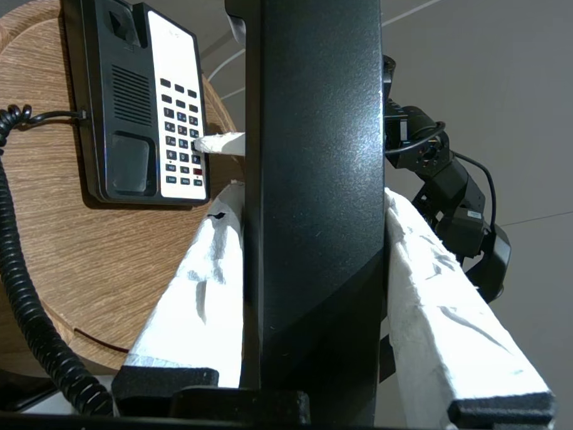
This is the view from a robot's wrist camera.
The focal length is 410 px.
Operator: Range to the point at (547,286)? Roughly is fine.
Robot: 0.86 m
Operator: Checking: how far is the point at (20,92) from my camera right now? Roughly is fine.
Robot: 0.34 m
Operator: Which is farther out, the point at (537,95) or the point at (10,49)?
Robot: the point at (537,95)
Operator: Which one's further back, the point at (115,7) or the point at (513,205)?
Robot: the point at (513,205)
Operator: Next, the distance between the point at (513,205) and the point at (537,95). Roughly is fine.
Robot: 0.23 m
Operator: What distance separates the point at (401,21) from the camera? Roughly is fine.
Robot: 0.93 m
